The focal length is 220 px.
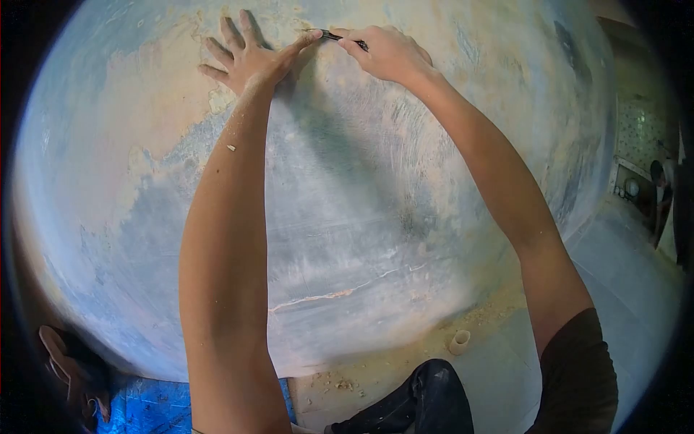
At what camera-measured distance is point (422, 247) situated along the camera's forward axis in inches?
20.61

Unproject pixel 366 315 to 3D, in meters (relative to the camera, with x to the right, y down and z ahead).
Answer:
(0.039, 0.281, 0.579)

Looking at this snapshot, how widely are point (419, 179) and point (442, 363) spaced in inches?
21.29

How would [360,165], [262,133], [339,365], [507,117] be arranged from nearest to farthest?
[262,133] → [360,165] → [507,117] → [339,365]

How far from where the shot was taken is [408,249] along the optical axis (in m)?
0.51

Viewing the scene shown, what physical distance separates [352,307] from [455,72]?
1.982 feet

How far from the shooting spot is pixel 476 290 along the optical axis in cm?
73.7

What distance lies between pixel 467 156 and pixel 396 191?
0.651 feet

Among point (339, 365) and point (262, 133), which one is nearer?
point (262, 133)

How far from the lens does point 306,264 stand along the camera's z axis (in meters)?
0.45

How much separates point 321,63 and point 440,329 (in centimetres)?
93.5

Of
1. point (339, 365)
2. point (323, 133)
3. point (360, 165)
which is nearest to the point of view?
point (323, 133)

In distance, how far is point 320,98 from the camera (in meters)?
0.32

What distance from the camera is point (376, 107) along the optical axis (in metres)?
0.35

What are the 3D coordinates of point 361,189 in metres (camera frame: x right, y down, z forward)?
(0.018, -0.047, 0.407)

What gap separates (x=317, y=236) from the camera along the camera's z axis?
425 millimetres

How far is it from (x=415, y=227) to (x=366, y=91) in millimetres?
304

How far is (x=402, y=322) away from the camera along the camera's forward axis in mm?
651

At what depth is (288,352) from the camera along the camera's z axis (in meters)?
0.57

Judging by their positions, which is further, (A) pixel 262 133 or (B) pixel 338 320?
(B) pixel 338 320

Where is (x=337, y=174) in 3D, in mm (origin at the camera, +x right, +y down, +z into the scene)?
(-26, -71, 384)

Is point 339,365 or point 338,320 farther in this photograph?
point 339,365

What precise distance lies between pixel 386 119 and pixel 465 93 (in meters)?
0.20
